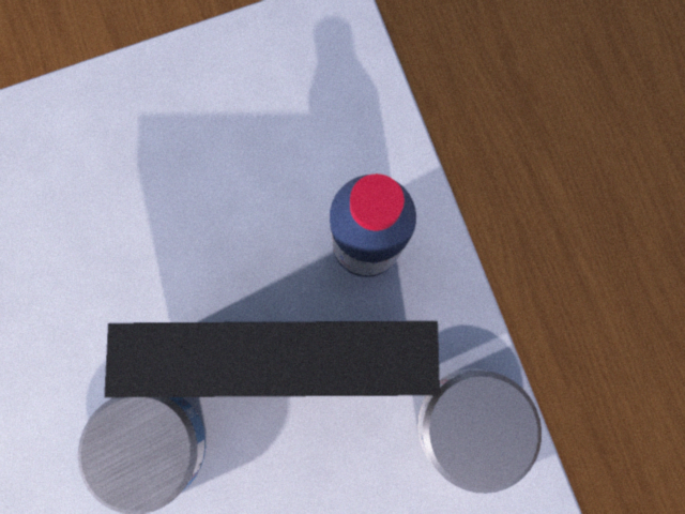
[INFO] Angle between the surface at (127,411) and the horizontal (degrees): 0
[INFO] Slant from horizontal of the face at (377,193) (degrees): 0
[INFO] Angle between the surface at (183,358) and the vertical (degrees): 90
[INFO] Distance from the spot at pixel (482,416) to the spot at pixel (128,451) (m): 0.25
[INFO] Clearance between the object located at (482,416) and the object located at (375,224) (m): 0.09
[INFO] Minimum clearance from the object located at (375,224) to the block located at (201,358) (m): 0.04
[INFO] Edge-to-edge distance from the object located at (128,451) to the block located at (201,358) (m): 0.01
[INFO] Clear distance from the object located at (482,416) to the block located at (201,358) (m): 0.02
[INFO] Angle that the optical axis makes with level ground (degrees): 82
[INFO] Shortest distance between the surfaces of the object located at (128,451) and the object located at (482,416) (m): 0.16
